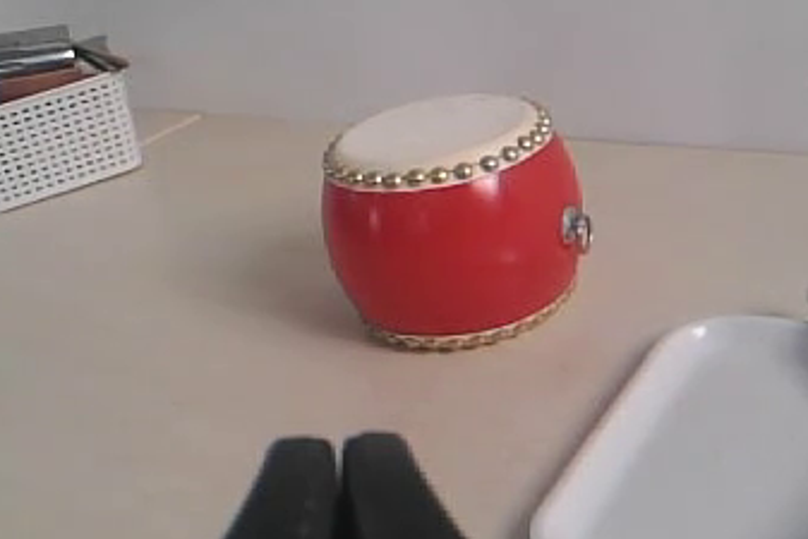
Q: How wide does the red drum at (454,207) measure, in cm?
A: Around 13.3 centimeters
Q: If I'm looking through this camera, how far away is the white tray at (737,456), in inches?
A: Around 18.9 inches
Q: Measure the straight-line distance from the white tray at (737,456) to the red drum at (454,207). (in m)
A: Around 0.171 meters
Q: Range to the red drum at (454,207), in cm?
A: Around 57.3 centimeters
